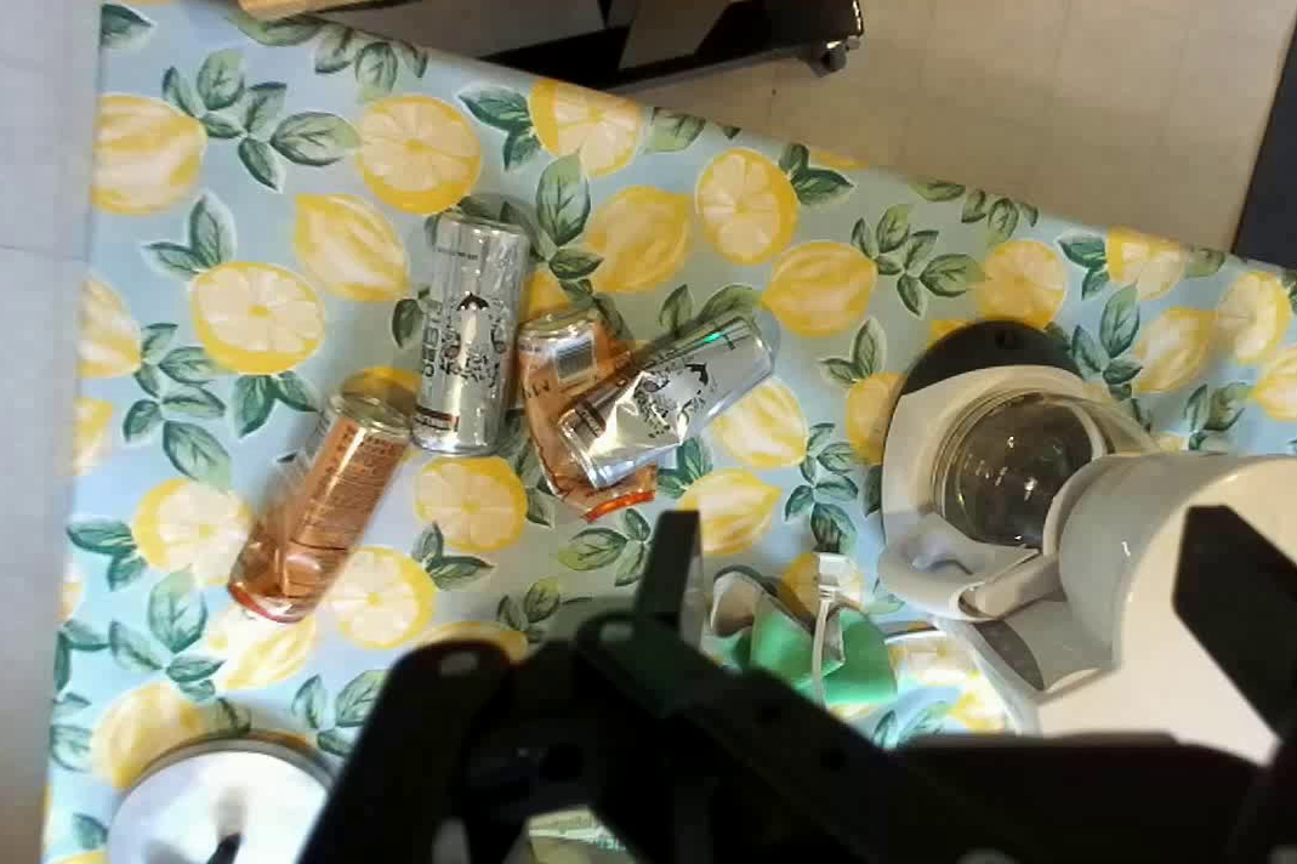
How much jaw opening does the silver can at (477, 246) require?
About 2.2 inches
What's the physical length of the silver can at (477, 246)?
About 6.0 inches
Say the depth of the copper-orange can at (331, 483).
About 22.5 inches
